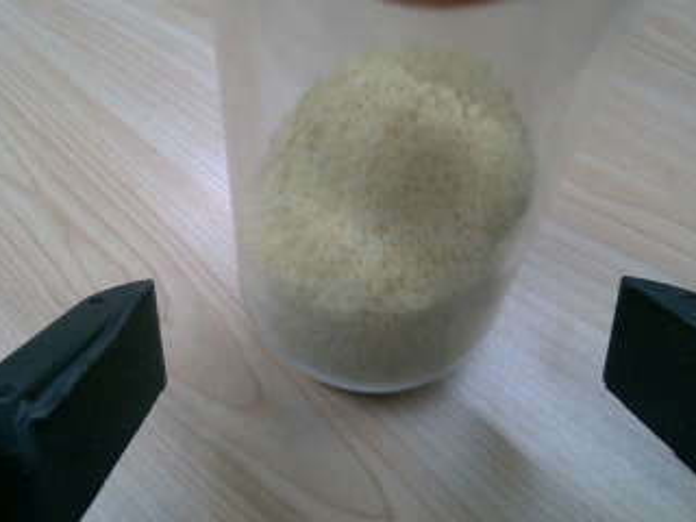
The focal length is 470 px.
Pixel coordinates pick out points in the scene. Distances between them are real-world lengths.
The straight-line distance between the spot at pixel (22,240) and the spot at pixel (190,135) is 7.8 cm.
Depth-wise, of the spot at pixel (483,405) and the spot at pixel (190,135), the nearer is the spot at pixel (483,405).
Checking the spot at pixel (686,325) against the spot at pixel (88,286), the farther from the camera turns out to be the spot at pixel (88,286).
